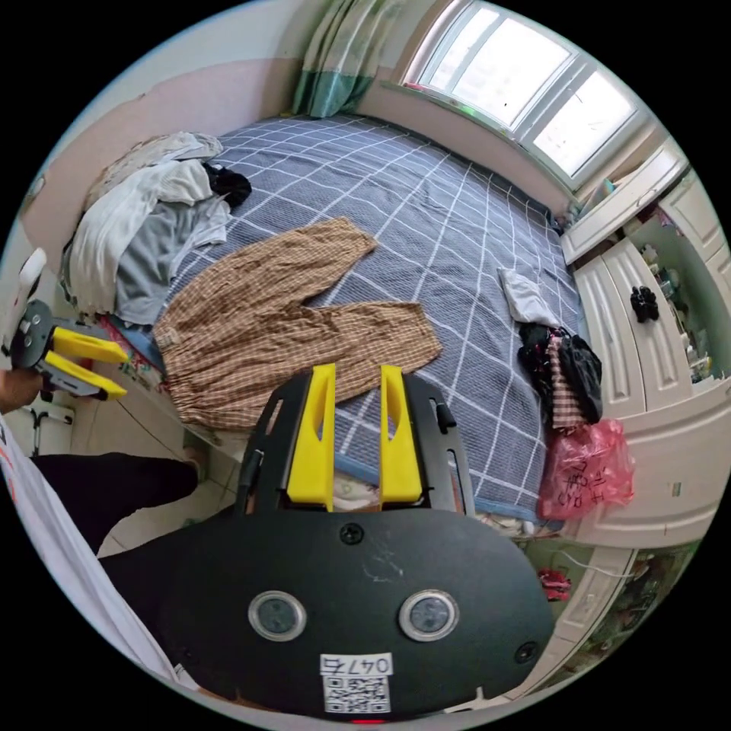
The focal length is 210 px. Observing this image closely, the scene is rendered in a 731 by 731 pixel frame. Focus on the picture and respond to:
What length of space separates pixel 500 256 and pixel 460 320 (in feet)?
1.704

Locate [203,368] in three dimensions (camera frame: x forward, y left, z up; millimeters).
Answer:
(369, 339, 2)

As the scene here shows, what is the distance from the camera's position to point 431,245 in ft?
2.219

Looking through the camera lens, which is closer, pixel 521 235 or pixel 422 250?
pixel 422 250

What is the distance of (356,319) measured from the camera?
503 mm

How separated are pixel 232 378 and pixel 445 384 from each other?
49.8 cm

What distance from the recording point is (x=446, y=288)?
630 mm

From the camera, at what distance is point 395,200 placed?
70.7cm

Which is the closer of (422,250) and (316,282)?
(316,282)

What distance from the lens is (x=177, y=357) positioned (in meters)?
0.349

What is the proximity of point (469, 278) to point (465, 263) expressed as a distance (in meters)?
0.075

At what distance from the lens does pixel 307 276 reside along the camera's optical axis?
0.499m

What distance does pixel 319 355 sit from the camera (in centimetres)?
44.3

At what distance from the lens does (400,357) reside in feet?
1.657

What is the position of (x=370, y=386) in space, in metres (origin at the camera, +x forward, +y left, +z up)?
(0.463, -0.008, -0.038)

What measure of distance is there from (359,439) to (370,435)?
0.088ft

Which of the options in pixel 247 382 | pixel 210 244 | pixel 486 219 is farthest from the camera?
pixel 486 219

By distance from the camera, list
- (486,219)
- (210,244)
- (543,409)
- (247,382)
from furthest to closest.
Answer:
(486,219) → (543,409) → (210,244) → (247,382)

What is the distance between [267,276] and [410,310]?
383mm

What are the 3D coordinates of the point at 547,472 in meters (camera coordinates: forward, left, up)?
(0.554, -0.653, -0.374)

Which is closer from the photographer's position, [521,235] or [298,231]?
[298,231]

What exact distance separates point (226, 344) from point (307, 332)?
0.180 meters

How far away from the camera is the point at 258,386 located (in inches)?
15.31
